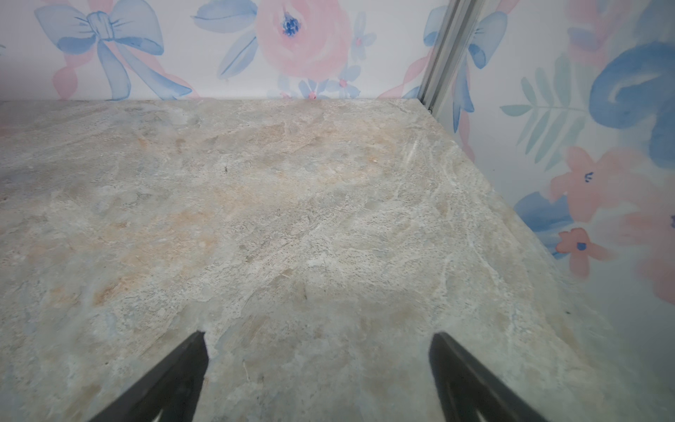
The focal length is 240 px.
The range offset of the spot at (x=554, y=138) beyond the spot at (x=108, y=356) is 11.3 centimetres.
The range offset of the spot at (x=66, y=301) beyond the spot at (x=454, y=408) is 8.9 centimetres.
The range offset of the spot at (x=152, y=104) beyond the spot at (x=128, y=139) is 5.3 centimetres.
